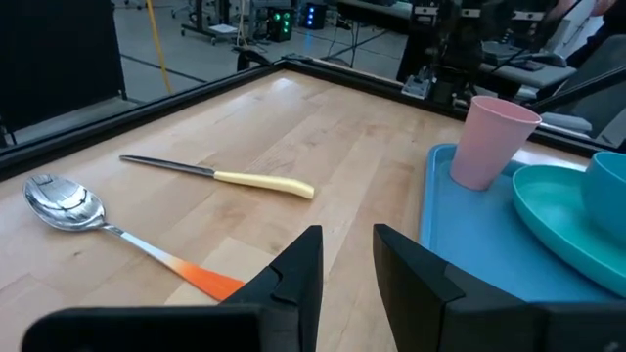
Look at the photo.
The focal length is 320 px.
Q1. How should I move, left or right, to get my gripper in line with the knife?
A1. Left

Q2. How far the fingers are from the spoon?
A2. 25.2 centimeters

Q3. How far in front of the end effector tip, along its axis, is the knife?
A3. 22.2 centimeters

